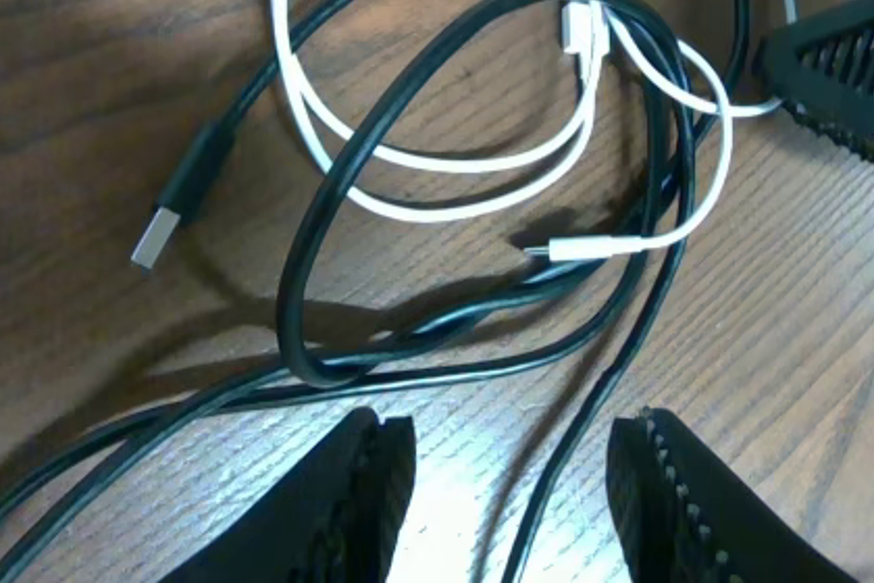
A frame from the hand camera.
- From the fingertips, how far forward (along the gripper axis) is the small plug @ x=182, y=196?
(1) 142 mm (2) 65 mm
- 2
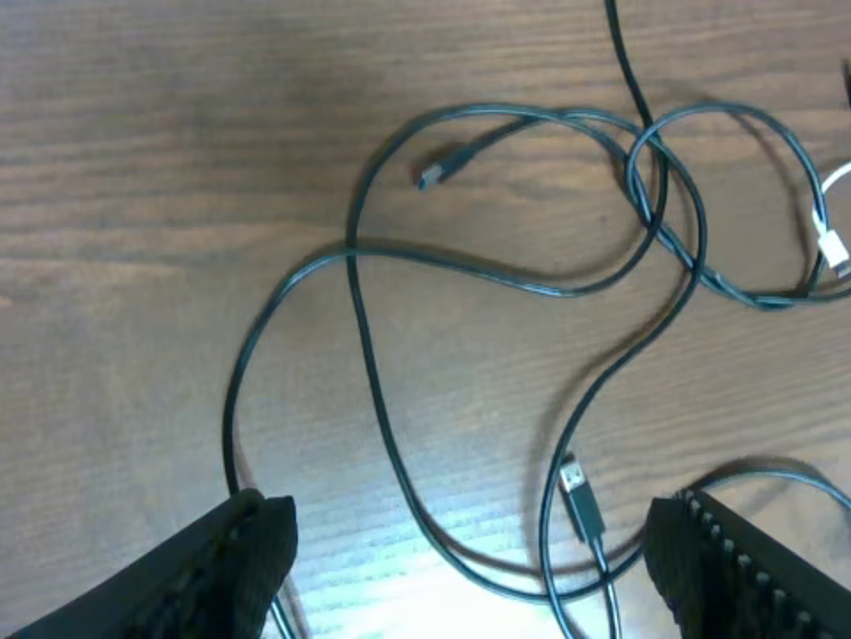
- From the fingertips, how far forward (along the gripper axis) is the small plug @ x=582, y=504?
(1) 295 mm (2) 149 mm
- 2
